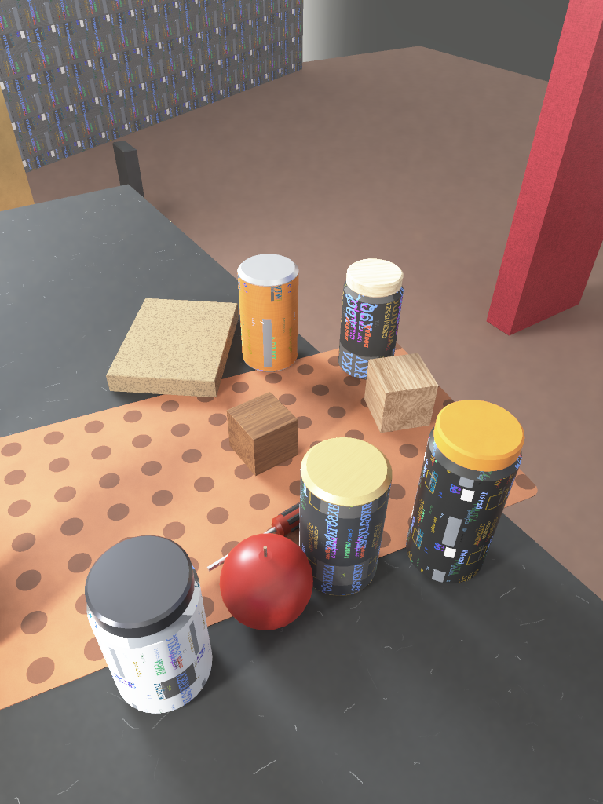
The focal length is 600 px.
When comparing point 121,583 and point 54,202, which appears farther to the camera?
point 54,202

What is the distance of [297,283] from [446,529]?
320 mm

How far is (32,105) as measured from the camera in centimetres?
313.1

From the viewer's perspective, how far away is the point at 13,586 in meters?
0.489

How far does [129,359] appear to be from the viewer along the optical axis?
0.681 m

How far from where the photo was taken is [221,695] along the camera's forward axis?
1.405ft

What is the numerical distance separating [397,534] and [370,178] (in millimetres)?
3038

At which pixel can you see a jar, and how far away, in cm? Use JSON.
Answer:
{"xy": [463, 488], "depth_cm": 41.7}

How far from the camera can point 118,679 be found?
0.392 meters

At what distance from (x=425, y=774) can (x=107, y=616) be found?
0.232 metres

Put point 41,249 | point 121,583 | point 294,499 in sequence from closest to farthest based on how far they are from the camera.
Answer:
point 121,583
point 294,499
point 41,249

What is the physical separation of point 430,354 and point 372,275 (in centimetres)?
148.3

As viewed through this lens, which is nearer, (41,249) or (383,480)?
(383,480)

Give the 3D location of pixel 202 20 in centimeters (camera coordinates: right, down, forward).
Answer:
(-64.3, -248.7, 391.8)

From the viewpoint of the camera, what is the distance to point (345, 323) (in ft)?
2.168

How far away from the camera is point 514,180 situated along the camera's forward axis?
3.258m

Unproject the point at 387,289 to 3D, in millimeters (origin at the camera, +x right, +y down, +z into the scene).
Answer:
(88, -116, 616)

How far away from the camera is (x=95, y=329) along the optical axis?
767 mm
